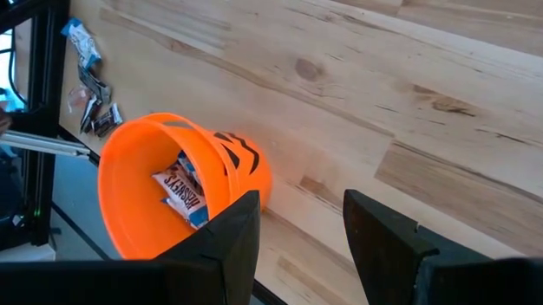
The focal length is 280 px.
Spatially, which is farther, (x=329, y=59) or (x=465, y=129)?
(x=329, y=59)

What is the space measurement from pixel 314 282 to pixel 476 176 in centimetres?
19.0

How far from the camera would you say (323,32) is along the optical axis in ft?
0.873

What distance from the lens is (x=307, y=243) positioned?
11.92 inches

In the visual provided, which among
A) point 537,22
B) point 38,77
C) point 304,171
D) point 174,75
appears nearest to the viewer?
point 537,22

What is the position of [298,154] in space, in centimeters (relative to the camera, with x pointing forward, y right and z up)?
(29.5, 2.9, -0.2)

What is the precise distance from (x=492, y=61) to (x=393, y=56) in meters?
0.071

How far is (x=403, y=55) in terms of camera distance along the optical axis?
0.767 ft

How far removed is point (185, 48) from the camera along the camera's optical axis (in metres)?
0.357

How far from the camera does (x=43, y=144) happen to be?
0.477 m

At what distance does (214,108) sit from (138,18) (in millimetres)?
183

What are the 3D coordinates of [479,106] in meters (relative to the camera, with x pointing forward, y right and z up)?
(0.212, 0.161, 0.036)

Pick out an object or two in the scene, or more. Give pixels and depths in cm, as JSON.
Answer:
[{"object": "orange basket", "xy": [170, 188], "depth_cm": 29.8}]

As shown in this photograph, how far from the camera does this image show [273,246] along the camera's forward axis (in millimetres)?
325

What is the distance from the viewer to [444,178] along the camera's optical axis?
0.229 metres

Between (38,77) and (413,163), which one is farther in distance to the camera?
(38,77)

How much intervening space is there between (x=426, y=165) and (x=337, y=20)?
153 millimetres

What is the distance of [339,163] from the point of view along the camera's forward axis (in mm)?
274
